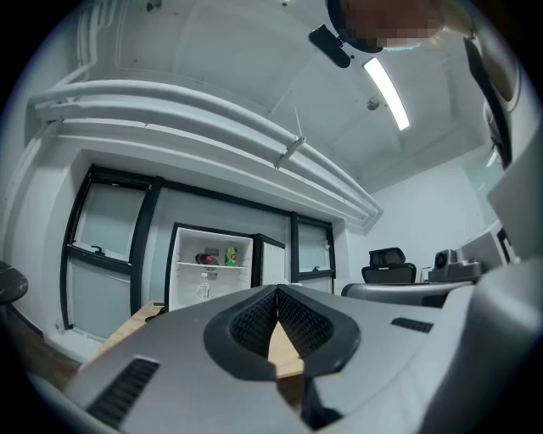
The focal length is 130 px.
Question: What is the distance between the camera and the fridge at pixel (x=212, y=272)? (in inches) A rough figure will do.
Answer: around 27 in

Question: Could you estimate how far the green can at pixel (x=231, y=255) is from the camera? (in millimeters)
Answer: around 674 mm

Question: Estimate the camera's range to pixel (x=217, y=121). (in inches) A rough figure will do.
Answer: around 33 in

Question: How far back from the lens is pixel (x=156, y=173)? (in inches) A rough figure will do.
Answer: around 37 in

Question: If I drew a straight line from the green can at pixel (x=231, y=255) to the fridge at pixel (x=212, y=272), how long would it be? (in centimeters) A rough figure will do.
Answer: around 18 cm

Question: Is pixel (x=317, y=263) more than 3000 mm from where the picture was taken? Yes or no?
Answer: no

